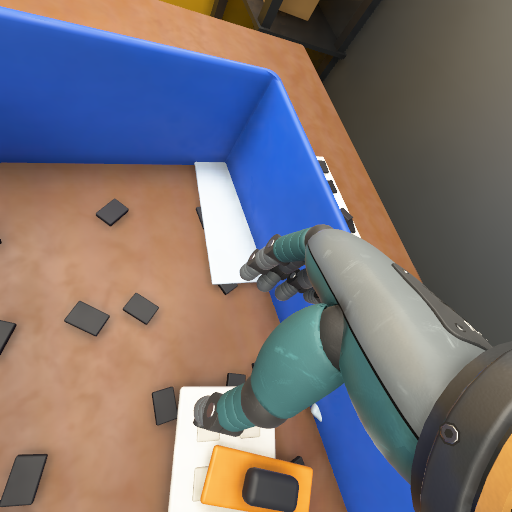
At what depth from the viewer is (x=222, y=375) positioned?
35.7cm

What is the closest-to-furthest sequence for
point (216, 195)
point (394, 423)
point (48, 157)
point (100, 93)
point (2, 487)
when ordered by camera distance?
point (394, 423), point (2, 487), point (100, 93), point (48, 157), point (216, 195)

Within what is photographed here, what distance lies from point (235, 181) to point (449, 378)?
1.431 ft

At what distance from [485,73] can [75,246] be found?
1.106 m

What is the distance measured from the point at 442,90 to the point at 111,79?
40.08 inches

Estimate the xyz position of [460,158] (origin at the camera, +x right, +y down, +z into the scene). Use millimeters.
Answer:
(638, -304, 889)

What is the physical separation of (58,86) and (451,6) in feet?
3.683

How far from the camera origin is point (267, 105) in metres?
0.369

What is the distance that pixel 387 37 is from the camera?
1017mm

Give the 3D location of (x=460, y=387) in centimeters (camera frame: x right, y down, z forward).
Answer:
(4.3, 2.8, 6.1)

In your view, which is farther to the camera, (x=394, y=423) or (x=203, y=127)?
(x=203, y=127)

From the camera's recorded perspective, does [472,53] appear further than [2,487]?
Yes

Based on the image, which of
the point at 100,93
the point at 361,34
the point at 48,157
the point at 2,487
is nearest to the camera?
the point at 2,487

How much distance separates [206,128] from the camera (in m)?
0.397

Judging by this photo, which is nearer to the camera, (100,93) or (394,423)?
(394,423)

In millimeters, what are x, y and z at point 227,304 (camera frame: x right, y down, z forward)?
(-40, 68, 397)

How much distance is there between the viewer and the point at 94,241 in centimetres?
35.0

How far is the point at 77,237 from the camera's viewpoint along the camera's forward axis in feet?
1.126

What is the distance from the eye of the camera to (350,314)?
0.090 meters

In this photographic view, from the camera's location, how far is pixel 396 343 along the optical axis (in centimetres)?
7.5

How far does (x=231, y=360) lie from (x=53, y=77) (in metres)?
0.358

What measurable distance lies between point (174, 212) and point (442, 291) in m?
0.982

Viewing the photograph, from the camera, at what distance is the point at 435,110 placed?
92.7cm
